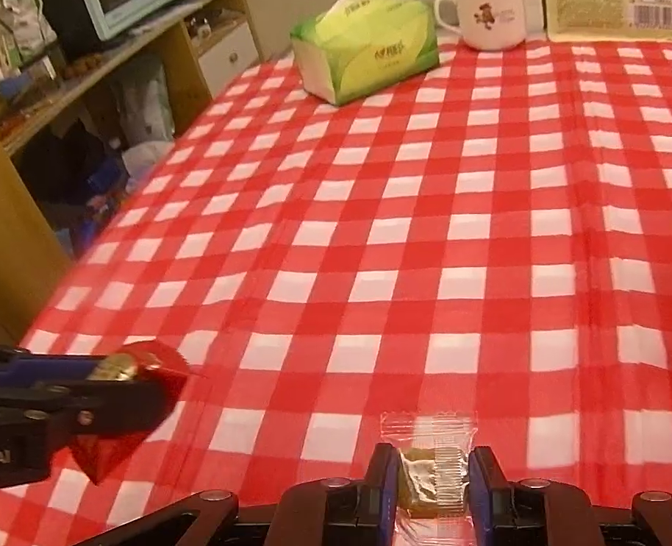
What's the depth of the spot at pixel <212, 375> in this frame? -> The camera is 0.329 m from the spot at pixel <212, 375>.
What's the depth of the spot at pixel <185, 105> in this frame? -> The camera is 1.310 m from the spot at pixel <185, 105>.
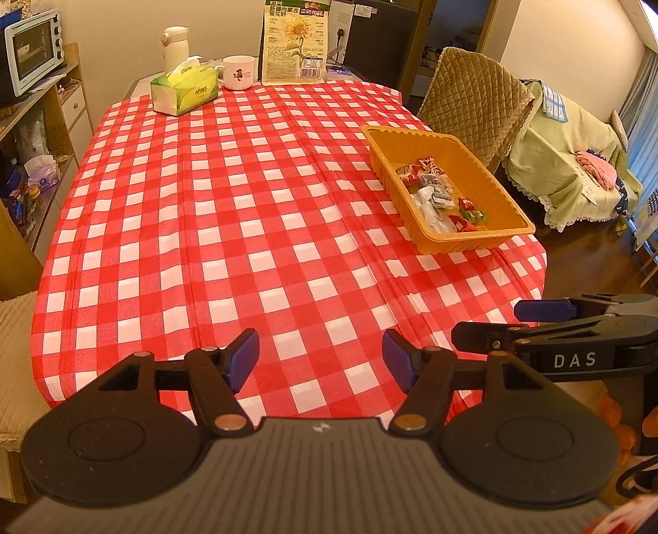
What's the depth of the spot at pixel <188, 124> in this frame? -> The camera is 0.553 m from the spot at pixel <188, 124>.
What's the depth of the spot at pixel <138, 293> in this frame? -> The camera is 0.305 m from the spot at pixel <138, 293>.
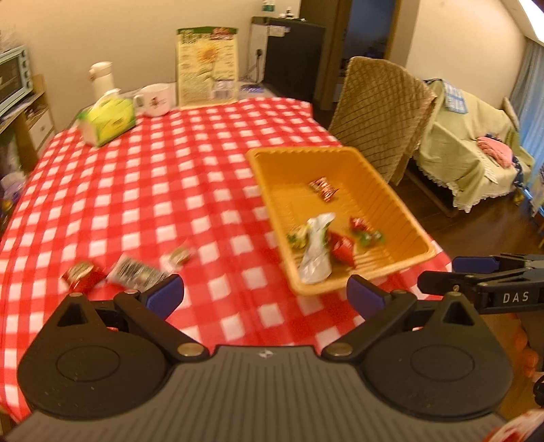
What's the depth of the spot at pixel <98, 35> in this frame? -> The camera is 0.844 m from the spot at pixel <98, 35>.
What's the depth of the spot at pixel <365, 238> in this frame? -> The camera is 0.368 m from the spot at pixel <365, 238>.
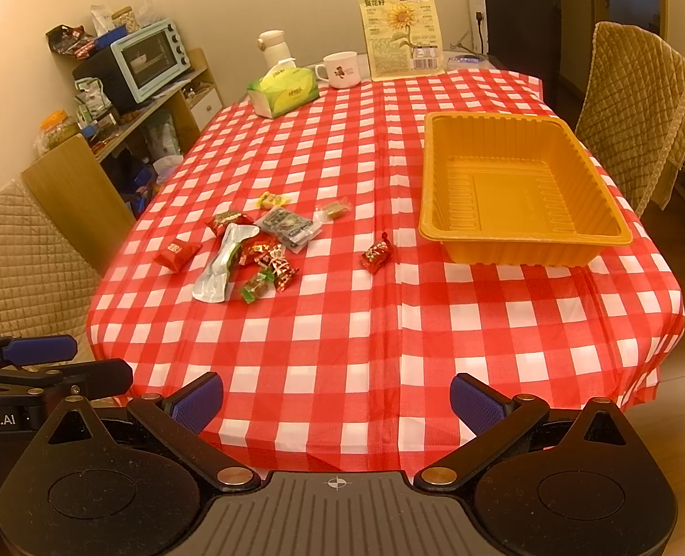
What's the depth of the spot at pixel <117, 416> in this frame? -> The camera is 0.074 m from the spot at pixel <117, 416>.
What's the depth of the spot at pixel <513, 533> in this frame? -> The camera is 0.038 m from the spot at pixel <513, 533>.
